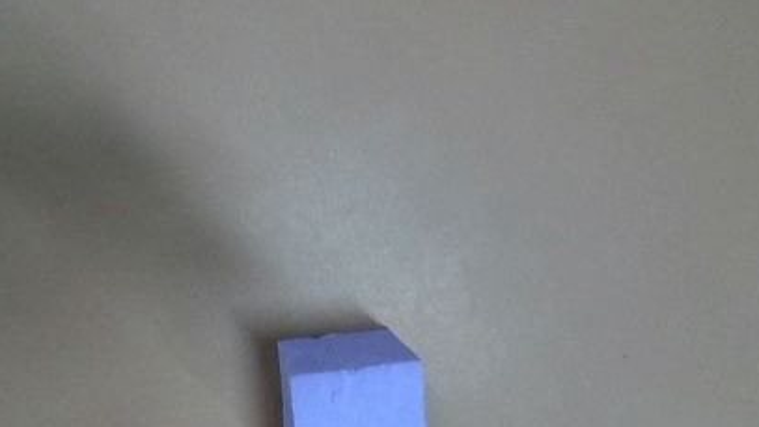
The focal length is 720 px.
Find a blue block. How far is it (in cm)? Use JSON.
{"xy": [353, 386], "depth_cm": 30.9}
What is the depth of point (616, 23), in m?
0.373
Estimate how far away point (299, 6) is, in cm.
34.4
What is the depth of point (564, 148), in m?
0.374
